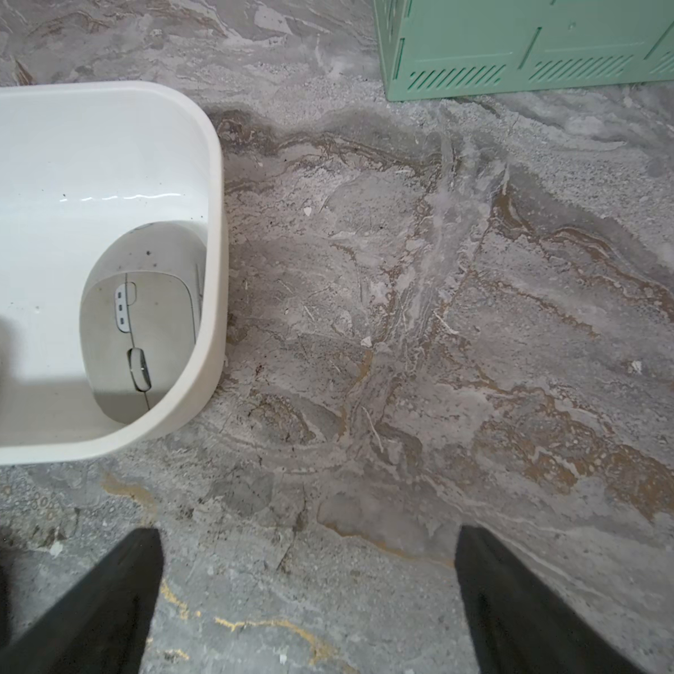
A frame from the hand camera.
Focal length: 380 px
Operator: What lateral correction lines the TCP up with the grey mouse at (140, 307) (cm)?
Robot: Left 8 centimetres
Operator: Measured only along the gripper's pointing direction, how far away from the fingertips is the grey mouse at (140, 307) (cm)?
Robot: 10 centimetres
